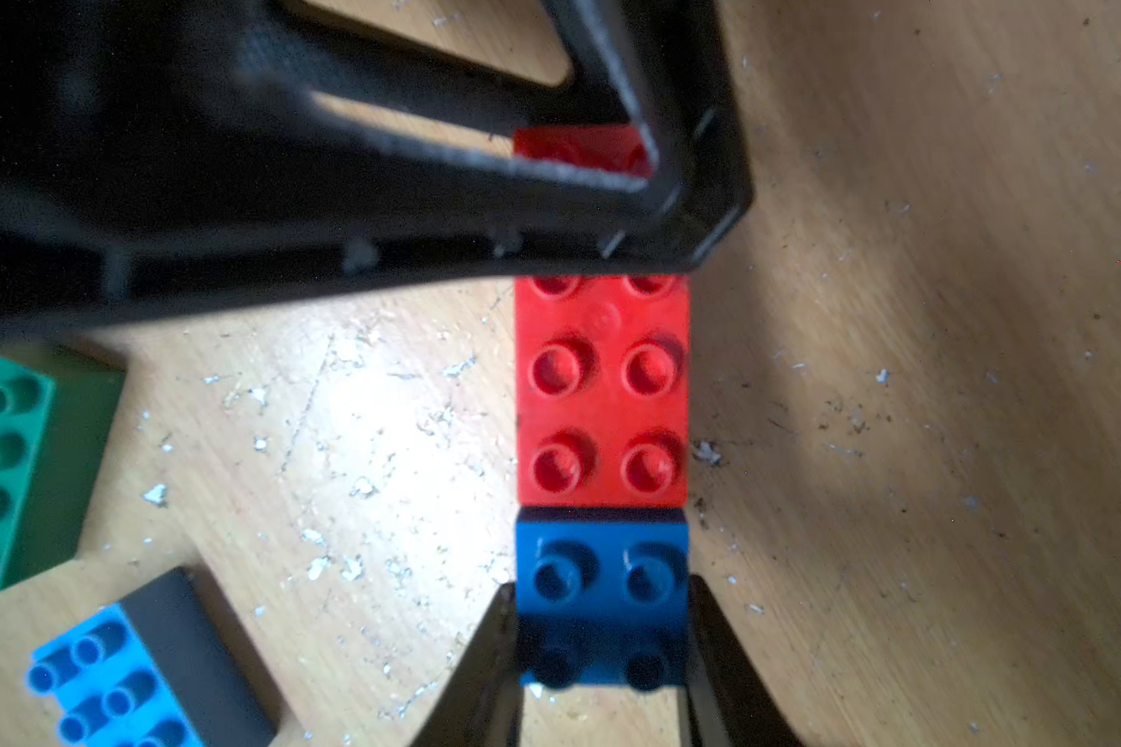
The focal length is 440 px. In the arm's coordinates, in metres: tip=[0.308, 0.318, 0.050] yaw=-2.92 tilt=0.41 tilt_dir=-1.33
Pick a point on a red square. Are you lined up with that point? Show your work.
Red square: pixel (601, 330)
Spot straight below the gripper: (584, 606)
Offset right in the picture ≈ 0.002 m
Offset up in the picture ≈ 0.056 m
Picture right, in the arm's axes = (cos(yaw), sin(yaw)) = (cos(-2.92), sin(-2.92)) = (-0.976, -0.220)
Picture up, in the arm's axes = (-sin(yaw), cos(yaw)) = (0.220, -0.976)
Move = offset right * picture right + offset up * picture up = 0.002 * (-0.976, -0.220) + 0.056 * (0.220, -0.976) = (0.010, -0.055) m
New position = tip + move = (0.308, 0.318) + (0.010, -0.055) = (0.318, 0.263) m
Length of the move = sqrt(0.010^2 + (-0.055)^2) = 0.056 m
Lined up (within 0.02 m)? 0.056 >= 0.02, so no
